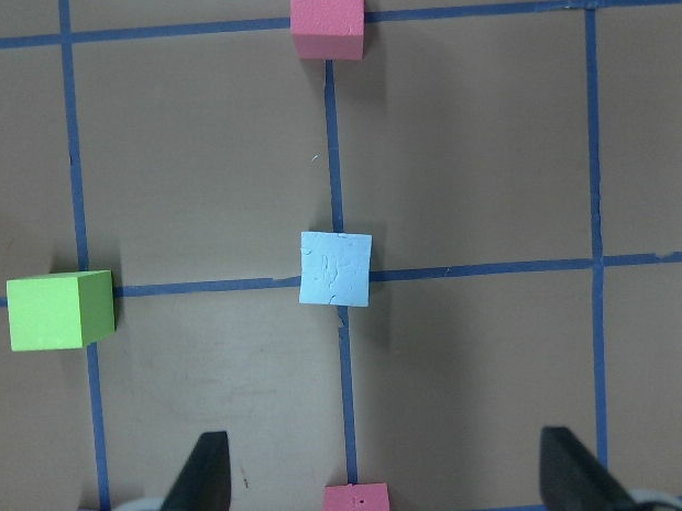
(1) What's the length of the vector from the point at x=646, y=291 to the point at x=639, y=320 in millimetres? Number only.
Solution: 27
(2) Determine the distance from the point at x=493, y=324 to the point at x=100, y=362. I need it in millimetres. Number only.
Solution: 372
(3) Depth of the point at x=100, y=362 from the viewer in millimetres? Number only.
Solution: 483
(4) How far off is the point at x=323, y=462 from whoever took this picture in millimetres? Number only.
Solution: 485
(5) Is the point at x=315, y=103 less than 220mm from the camera? Yes or no?
Solution: no
(6) How long would a straight line from the point at x=315, y=103 to the point at x=207, y=211 be in millimetres? Number only.
Solution: 141
